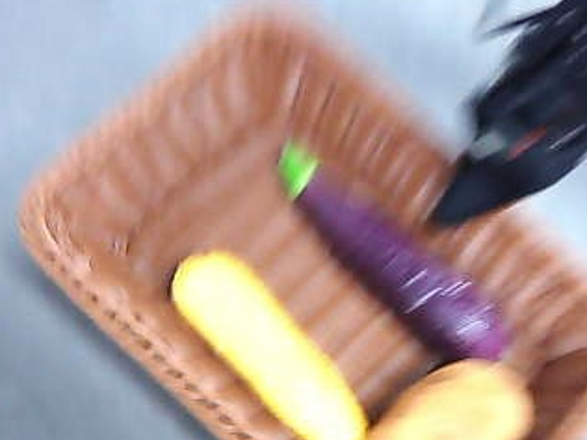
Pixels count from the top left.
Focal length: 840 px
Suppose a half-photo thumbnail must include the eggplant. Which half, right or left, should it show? Right
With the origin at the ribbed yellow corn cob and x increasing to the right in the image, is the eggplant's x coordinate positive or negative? Positive
